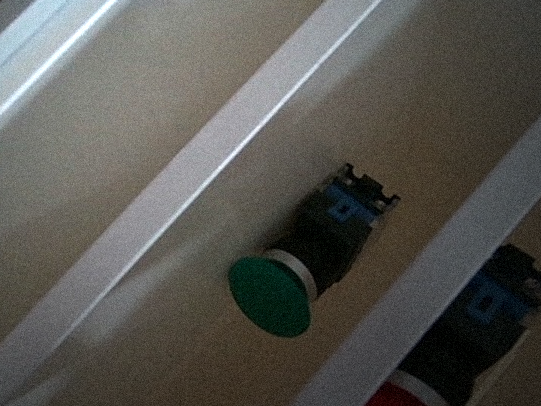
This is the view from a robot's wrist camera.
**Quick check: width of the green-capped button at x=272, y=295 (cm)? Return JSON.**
{"answer_cm": 3.7}

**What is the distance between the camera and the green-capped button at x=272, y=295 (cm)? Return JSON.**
{"answer_cm": 22.2}

